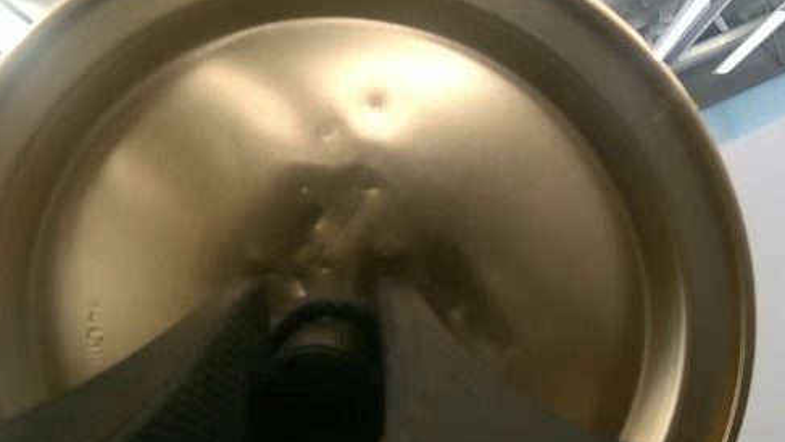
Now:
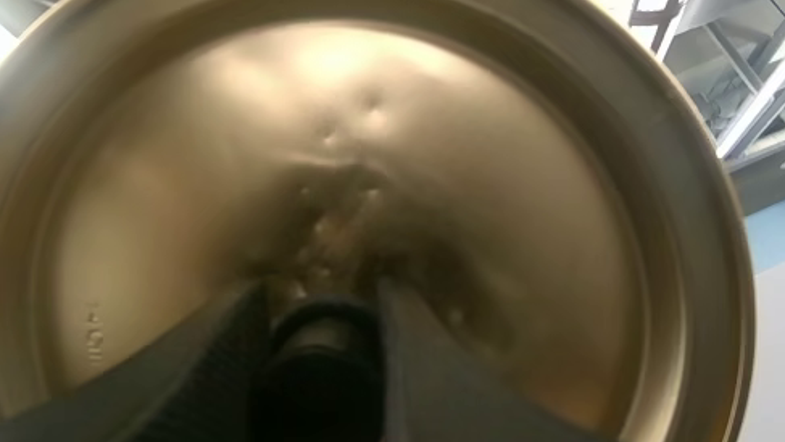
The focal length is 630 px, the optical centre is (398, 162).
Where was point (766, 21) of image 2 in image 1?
out of view
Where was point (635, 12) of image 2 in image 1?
out of view
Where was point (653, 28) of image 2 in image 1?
out of view
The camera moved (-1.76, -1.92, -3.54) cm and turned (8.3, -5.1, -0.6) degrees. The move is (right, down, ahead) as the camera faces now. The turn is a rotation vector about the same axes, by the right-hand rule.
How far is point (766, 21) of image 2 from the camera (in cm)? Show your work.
In image 1: out of view, so can't triangulate
Depth by eye ≈ 421.8 cm
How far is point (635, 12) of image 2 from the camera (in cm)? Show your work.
In image 1: out of view, so can't triangulate
Depth by eye ≈ 224.4 cm
